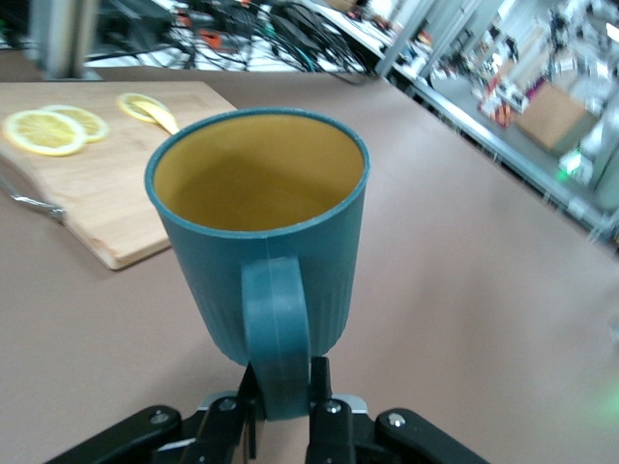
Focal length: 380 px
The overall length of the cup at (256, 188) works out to 0.109 meters.
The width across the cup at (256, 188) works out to 0.069 meters.
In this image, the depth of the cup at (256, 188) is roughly 0.177 meters.
